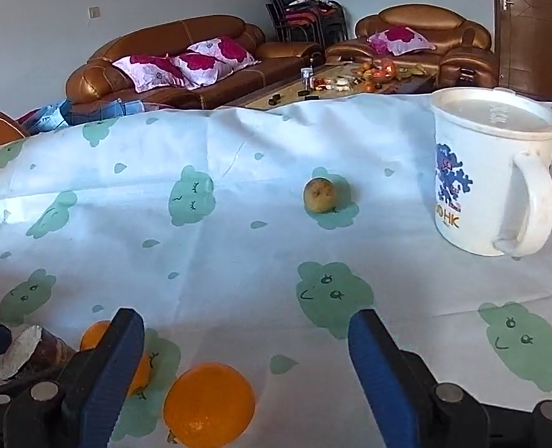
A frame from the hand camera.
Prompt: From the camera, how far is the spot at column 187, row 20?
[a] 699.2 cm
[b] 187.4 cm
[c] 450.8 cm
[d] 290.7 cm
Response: d

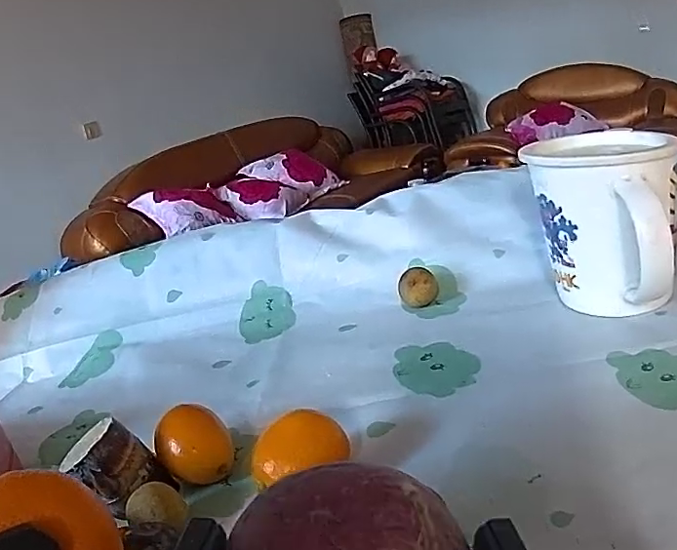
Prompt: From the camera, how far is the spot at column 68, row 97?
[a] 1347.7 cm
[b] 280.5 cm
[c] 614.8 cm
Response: b

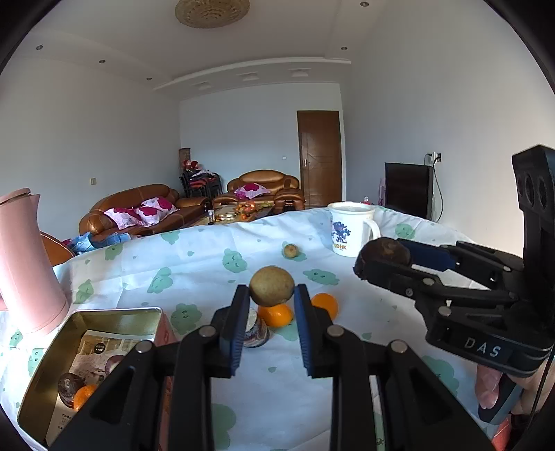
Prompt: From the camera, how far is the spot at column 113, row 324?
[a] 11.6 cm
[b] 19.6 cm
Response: b

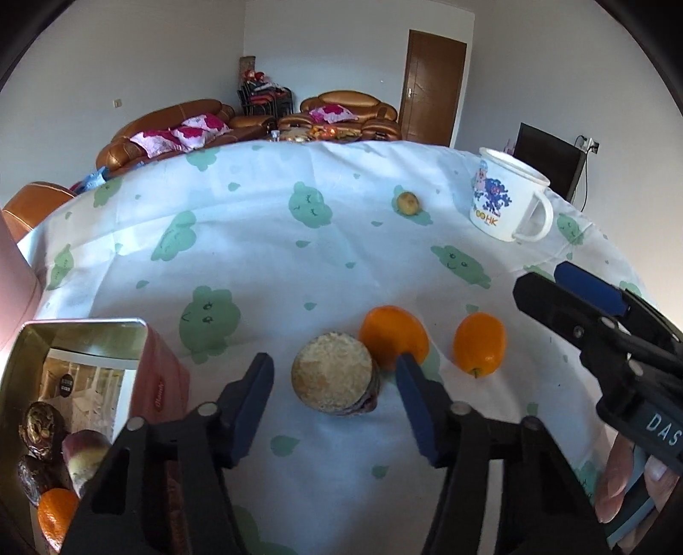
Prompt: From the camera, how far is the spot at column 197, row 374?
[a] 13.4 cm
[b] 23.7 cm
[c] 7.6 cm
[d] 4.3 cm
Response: a

